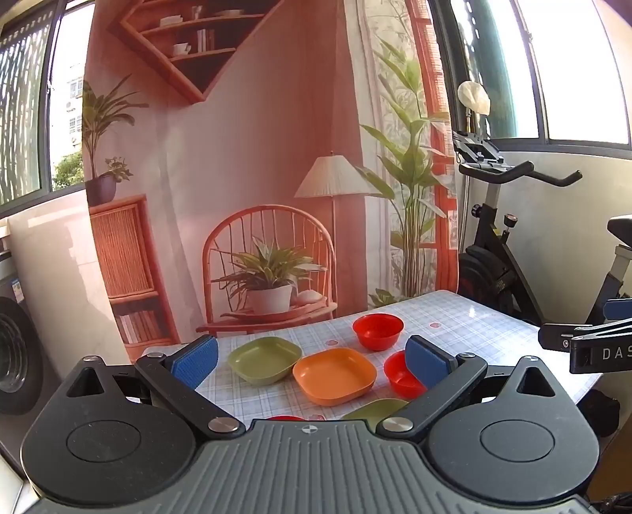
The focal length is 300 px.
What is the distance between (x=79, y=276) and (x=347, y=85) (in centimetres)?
131.5

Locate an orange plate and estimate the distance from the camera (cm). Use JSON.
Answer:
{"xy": [334, 375], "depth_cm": 57.6}

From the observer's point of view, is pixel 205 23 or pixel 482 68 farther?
pixel 482 68

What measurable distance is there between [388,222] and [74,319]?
1439 mm

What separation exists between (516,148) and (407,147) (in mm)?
727

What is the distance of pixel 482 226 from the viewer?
1045 mm

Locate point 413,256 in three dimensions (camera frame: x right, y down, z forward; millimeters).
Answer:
(378, -41, 1035)

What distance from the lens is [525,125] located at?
1085 millimetres

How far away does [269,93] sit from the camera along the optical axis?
75.7cm

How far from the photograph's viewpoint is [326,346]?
0.696 meters

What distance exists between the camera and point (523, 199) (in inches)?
42.03

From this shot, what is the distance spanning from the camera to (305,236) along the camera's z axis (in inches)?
35.89

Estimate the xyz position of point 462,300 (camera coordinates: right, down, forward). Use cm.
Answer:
(47.4, 10.3, 82.9)

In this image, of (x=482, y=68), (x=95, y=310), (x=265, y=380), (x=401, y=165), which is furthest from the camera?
(x=482, y=68)

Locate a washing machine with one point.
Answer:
(15, 356)

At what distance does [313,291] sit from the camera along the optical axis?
97.5cm

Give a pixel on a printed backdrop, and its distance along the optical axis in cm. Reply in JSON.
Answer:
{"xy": [257, 178], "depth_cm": 82.3}

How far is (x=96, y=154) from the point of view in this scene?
668mm

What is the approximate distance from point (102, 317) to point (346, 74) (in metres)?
1.384

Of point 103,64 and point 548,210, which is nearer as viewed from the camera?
point 103,64
